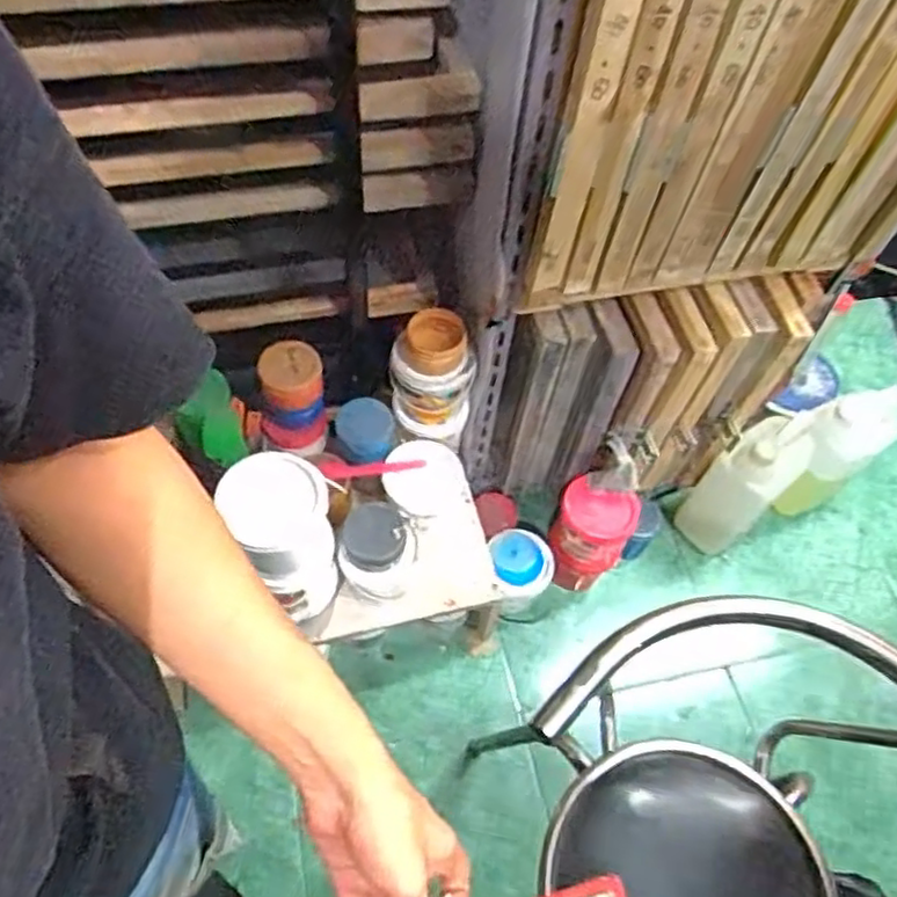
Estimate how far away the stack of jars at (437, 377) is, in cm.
123.0
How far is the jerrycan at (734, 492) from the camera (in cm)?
144.1
